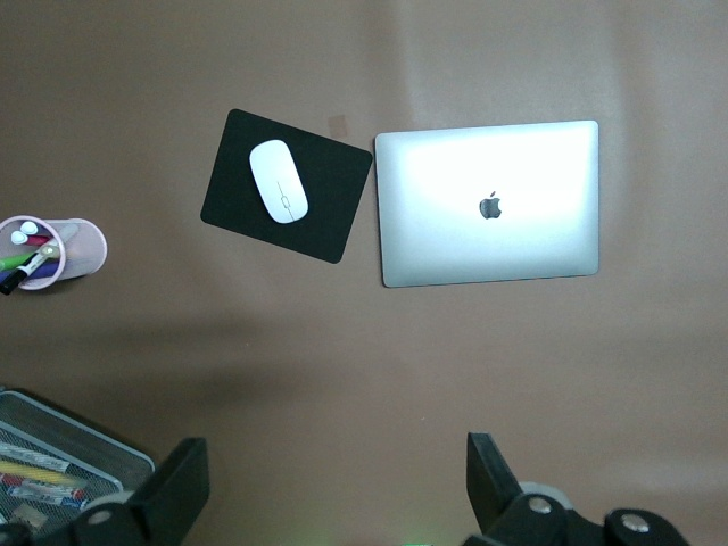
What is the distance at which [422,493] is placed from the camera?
664 mm

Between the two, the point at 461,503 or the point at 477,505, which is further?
the point at 461,503

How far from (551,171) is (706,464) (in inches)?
19.61

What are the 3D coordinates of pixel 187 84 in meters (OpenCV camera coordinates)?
(-0.243, -0.261, 0.590)

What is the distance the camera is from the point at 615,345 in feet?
2.066

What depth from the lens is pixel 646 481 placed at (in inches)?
25.85

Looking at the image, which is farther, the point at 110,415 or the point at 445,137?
the point at 110,415

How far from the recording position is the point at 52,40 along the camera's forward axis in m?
0.585

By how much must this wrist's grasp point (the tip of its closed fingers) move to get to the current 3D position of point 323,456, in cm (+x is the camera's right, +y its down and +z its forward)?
(-5.6, 20.6, 49.5)

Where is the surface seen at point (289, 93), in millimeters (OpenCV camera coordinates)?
(-105, -248, 590)

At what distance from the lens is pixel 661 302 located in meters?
0.620

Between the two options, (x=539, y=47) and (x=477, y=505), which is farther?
(x=539, y=47)

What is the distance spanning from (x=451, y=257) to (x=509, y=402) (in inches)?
9.09

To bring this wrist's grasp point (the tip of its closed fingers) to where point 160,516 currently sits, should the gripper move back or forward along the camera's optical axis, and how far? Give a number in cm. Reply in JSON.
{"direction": "back", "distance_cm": 4.7}

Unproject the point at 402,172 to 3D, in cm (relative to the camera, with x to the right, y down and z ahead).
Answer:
(4.7, -14.3, 59.8)

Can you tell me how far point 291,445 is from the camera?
65.7 cm

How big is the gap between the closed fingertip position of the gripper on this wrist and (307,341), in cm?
47.9

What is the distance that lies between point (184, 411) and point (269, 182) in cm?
36.1

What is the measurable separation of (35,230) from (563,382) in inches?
28.06

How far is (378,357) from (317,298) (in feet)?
0.400

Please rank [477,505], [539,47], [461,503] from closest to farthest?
[477,505] < [539,47] < [461,503]

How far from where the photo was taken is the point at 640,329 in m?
0.626

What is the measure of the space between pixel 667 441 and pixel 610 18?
60.1 centimetres

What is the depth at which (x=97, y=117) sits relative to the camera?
597mm

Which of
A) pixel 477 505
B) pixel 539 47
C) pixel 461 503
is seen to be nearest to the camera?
pixel 477 505

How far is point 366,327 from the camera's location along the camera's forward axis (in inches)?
24.87

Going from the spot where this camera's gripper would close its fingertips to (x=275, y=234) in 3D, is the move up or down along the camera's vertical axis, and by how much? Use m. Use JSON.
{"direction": "up", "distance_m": 0.122}
